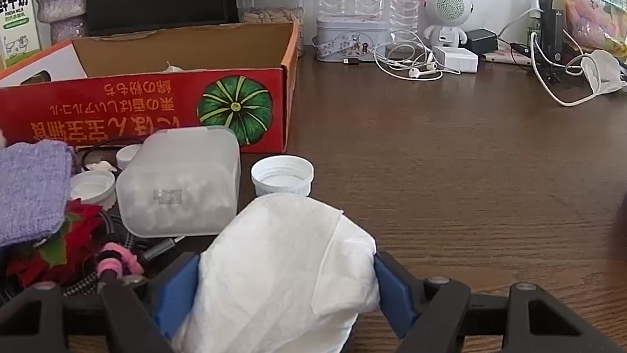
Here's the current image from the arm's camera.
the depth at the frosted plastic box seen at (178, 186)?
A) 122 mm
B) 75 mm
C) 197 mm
C

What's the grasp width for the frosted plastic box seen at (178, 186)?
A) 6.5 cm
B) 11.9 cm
A

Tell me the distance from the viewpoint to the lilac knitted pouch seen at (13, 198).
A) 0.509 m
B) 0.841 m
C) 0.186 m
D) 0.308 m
C

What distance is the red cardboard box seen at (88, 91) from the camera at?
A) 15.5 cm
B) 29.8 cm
B

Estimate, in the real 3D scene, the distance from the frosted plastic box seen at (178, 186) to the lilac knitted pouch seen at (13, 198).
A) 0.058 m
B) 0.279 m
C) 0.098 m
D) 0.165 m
C

